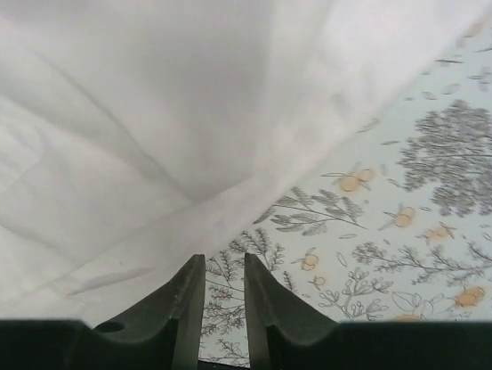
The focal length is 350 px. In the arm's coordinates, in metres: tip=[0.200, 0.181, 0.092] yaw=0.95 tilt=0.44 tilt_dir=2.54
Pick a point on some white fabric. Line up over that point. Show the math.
White fabric: at (121, 133)
Where the gripper would land: (226, 193)
Offset right in the picture ≈ -0.062 m
Offset up in the picture ≈ 0.039 m
Picture right, in the arm's axes = (cos(yaw), sin(yaw)) = (cos(0.95), sin(0.95)) = (0.582, 0.813)
Picture up, in the arm's axes = (-sin(yaw), cos(yaw)) = (-0.813, 0.582)
Move = offset right × picture right + offset up × picture up = -0.062 × (0.582, 0.813) + 0.039 × (-0.813, 0.582) = (-0.068, -0.028) m
Goal = tip + move = (0.200, 0.181) + (-0.068, -0.028) = (0.132, 0.153) m
Length of the move = √((-0.068)² + (-0.028)²) = 0.074 m
Lined up before the move (within 0.02 m)? 0.074 ≥ 0.02, so no
